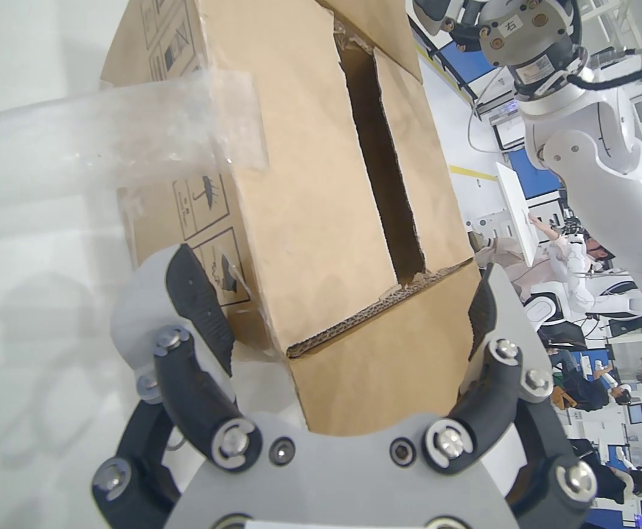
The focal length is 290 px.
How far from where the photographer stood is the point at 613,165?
0.255m

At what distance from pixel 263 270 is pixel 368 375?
80 mm

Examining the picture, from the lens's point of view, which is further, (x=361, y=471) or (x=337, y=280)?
(x=337, y=280)

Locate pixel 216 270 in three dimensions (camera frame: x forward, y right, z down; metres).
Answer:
(0.137, -0.049, 0.003)

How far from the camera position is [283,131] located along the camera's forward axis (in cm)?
14.3

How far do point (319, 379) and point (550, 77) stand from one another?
0.326 metres

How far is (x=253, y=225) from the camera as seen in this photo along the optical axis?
0.399ft

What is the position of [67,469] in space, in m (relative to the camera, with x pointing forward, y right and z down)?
(0.186, -0.163, 0.131)

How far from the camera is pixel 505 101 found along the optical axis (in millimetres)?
4543

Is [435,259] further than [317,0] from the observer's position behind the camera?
Yes

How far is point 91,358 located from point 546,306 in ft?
6.944

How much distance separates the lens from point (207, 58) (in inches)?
4.70

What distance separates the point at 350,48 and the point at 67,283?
0.985 feet

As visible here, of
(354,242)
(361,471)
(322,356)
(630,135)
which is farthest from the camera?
(630,135)

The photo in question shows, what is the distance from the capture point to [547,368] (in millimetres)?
77

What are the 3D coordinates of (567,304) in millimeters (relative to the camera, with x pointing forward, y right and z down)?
(1570, 1471, 247)

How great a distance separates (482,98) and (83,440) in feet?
19.475

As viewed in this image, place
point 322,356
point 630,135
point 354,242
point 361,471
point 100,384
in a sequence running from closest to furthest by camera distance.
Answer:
point 361,471 → point 322,356 → point 354,242 → point 100,384 → point 630,135

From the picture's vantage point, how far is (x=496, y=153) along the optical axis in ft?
15.961

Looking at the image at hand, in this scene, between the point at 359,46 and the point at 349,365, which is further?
the point at 359,46

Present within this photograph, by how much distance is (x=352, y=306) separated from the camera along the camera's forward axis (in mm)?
158

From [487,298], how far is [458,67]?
188.23 inches

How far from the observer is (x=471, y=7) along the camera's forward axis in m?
0.233
